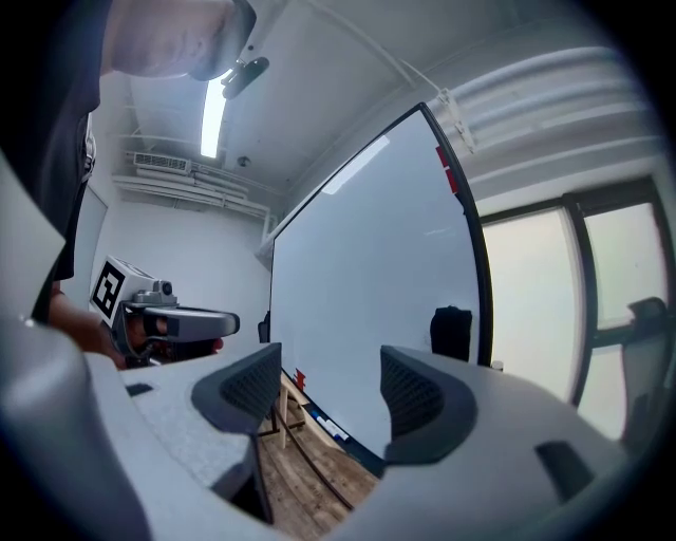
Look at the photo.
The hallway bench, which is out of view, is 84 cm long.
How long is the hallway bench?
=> 84 cm
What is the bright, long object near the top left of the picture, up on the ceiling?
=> It is a ceiling light.
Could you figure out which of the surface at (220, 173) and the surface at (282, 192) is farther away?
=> That would be the surface at (282, 192).
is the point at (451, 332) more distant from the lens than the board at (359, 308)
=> Nope
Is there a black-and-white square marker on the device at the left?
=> Yes, there is.
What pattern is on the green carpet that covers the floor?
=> The floor isn't covered in green carpet; it looks like brown wooden planks.
